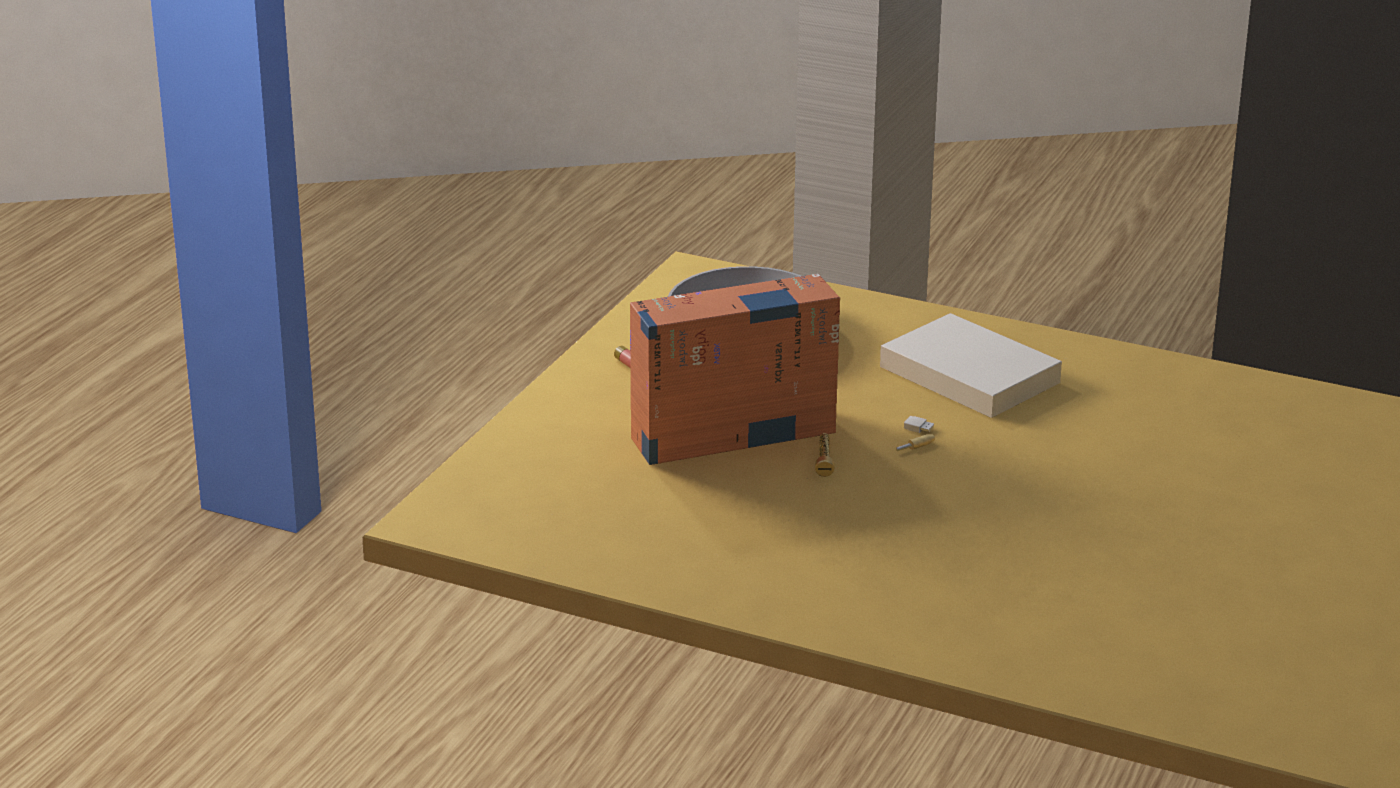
In the depth comparison of the bolt seen at (824,459) and the surface at (895,218), the closer one is the bolt seen at (824,459).
The 3D distance between the surface at (662,266) and the box seen at (733,368) comes to 0.4 metres.
The distance of the surface at (895,218) from the plug seen at (918,424) is about 1.5 metres.
From the viewpoint of this photo, the box seen at (733,368) is 2.6 metres away.
The camera depth at the surface at (1194,488) is 2.6 metres.
The plug seen at (918,424) appears at a camera distance of 2.7 metres.
By my estimate, the surface at (654,342) is 2.6 metres from the camera.
In camera coordinates, the surface at (703,373) has a depth of 2.6 metres.
